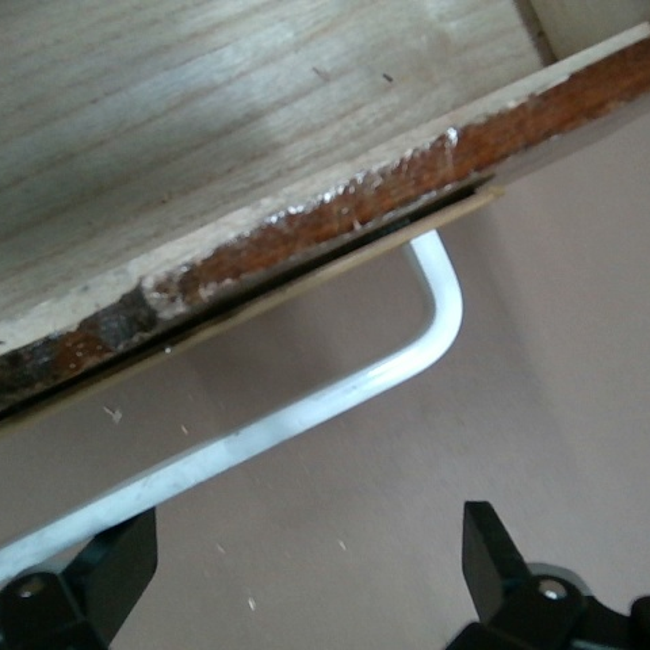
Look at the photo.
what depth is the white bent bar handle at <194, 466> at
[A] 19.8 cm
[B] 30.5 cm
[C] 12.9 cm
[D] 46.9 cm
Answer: [C]
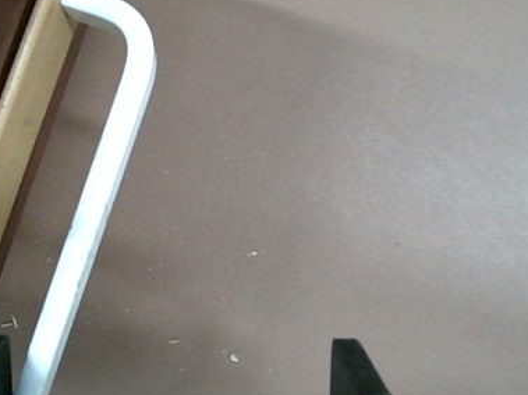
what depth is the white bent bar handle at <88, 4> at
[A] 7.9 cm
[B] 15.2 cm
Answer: [B]
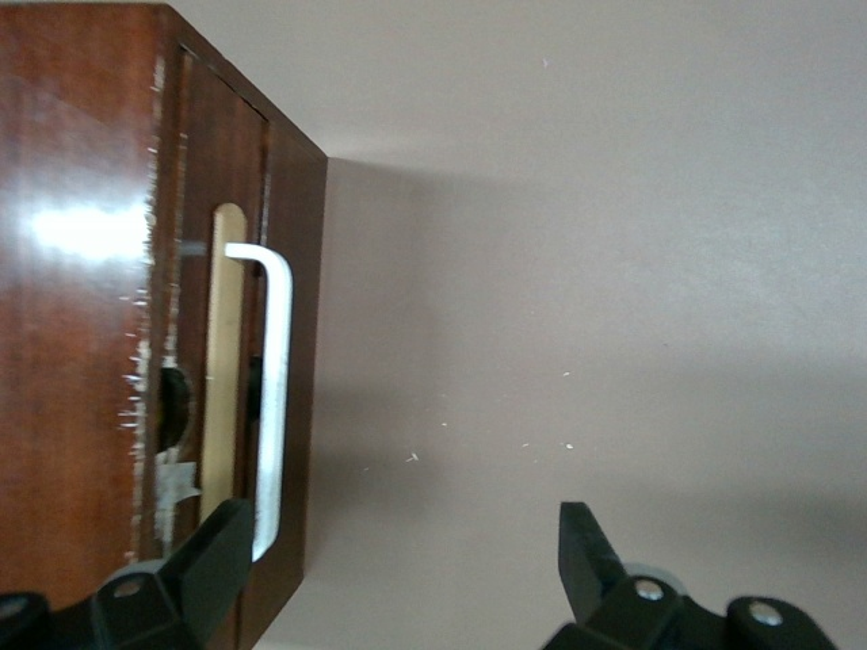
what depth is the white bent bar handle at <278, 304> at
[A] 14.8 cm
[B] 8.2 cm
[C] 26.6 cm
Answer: [C]
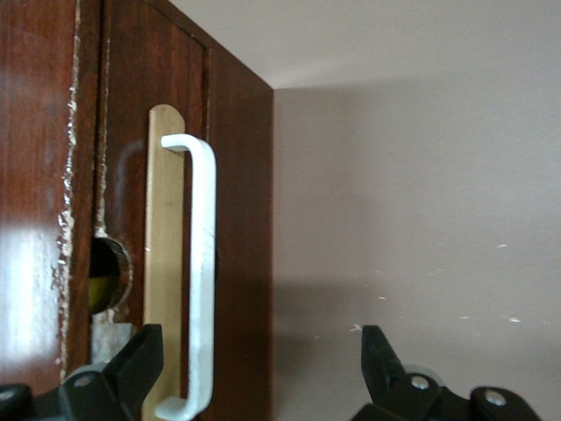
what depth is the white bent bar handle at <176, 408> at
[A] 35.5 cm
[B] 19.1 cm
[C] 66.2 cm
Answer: [B]
